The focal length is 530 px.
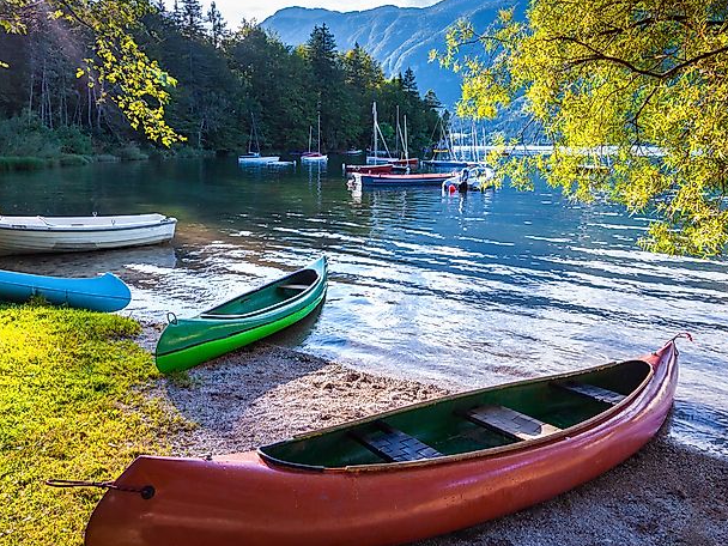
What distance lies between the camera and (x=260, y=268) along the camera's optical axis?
16.4 meters

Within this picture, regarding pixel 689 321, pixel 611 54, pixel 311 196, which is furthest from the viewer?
pixel 311 196

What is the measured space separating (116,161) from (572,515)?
6348 cm

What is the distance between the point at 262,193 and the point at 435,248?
19.6 metres

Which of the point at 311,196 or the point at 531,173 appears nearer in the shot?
the point at 531,173

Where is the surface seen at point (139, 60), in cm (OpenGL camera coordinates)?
(-381, 360, -846)

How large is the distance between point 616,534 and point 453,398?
1767mm

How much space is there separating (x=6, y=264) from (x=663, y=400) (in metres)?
15.9

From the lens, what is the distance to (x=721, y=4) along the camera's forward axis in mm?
5114

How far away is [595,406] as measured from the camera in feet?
22.3

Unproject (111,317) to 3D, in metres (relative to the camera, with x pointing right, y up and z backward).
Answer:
(-4.70, -0.82, -9.64)

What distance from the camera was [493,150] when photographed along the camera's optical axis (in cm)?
852

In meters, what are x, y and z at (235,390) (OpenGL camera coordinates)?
(-1.85, -1.65, -7.59)

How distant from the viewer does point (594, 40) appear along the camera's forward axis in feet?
19.1

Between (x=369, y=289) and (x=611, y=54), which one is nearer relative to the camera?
(x=611, y=54)

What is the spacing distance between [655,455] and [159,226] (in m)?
16.1

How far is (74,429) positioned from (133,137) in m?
70.1

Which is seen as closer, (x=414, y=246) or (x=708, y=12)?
(x=708, y=12)

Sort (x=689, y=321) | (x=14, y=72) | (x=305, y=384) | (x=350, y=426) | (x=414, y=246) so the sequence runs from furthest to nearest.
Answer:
(x=14, y=72) → (x=414, y=246) → (x=689, y=321) → (x=305, y=384) → (x=350, y=426)

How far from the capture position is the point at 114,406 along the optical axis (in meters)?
6.38

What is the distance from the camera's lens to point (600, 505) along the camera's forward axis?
5454 millimetres

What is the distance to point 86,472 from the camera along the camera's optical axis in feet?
15.9

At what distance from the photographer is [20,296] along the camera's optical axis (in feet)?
32.4
